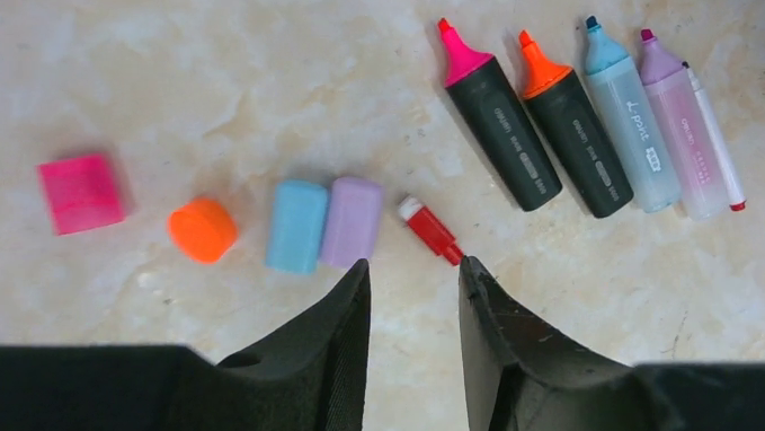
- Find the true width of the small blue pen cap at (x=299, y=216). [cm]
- Roughly 2.3 cm.
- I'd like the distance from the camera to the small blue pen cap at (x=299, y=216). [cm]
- Roughly 21.4 cm from the viewpoint.
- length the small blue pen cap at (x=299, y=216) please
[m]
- 0.041 m or so.
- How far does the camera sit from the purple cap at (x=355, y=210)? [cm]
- Approximately 21.8 cm.
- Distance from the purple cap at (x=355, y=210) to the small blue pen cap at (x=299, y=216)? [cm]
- That's roughly 2.5 cm.
